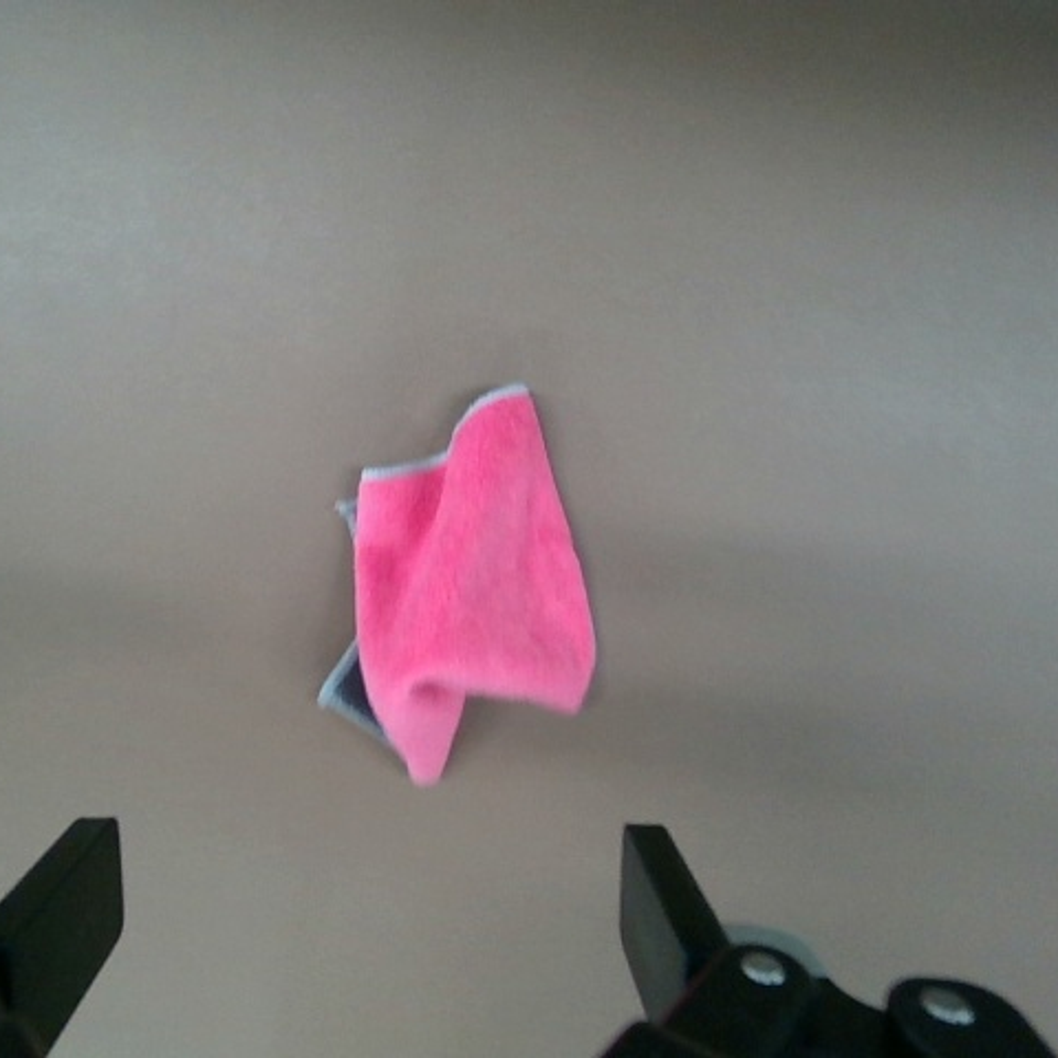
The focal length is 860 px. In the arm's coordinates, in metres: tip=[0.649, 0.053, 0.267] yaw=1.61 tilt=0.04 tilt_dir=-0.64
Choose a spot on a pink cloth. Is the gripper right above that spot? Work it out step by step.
Pink cloth: pixel (470, 594)
Going straight down, the gripper lands at: (420, 592)
Gap right in the picture ~ 0.023 m
Gap up in the picture ~ -0.001 m
Picture right, in the arm's axes = (cos(yaw), sin(yaw)) = (cos(1.61), sin(1.61)) = (-0.039, 0.999)
Picture up, in the arm's axes = (-sin(yaw), cos(yaw)) = (-0.999, -0.039)
Move = gap right * picture right + gap up * picture up = 0.023 * (-0.039, 0.999) + (-0.001) * (-0.999, -0.039) = (0.000, 0.023) m
Target = tip + move = (0.649, 0.053) + (0.000, 0.023) = (0.649, 0.076) m
Length of the move = sqrt(0.000**2 + 0.023**2) = 0.023 m
Lined up (within 0.02 m)? 0.023 >= 0.02, so no
